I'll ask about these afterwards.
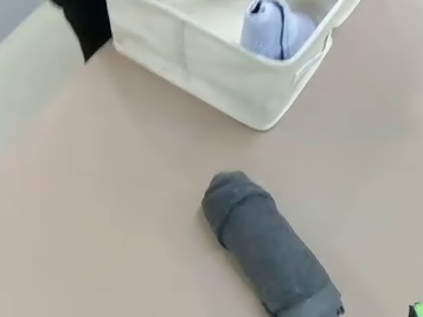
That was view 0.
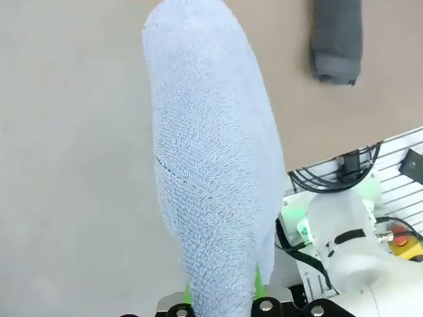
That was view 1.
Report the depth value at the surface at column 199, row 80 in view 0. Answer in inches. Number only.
22.2

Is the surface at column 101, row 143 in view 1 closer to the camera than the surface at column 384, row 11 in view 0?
no

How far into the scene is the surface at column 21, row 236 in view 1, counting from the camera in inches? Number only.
70.7

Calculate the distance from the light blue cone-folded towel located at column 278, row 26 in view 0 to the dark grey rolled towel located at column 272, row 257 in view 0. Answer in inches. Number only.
10.9

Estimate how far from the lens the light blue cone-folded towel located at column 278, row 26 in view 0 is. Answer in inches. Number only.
20.0

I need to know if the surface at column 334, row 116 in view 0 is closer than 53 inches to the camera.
yes

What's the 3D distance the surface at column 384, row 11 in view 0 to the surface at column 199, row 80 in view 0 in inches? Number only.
15.2

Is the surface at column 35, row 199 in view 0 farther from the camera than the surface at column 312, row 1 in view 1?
yes

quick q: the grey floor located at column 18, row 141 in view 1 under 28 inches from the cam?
no

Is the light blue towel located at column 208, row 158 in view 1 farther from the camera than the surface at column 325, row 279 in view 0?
no

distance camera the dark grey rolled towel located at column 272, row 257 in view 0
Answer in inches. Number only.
17.4

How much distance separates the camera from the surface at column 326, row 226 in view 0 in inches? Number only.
20.9

